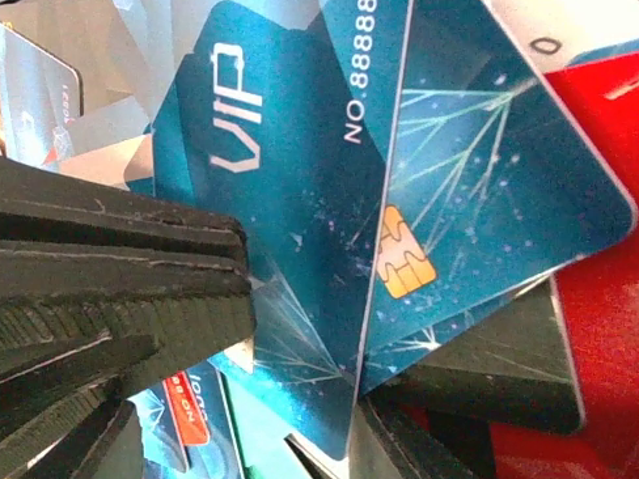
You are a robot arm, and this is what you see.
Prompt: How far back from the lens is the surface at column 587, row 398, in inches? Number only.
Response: 2.7

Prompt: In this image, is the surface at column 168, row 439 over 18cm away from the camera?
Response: No

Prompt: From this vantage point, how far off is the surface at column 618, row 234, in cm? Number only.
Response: 5.9

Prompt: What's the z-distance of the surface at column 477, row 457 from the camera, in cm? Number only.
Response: 8.2

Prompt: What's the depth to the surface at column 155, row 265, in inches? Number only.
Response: 3.1

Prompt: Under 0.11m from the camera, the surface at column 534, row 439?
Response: Yes

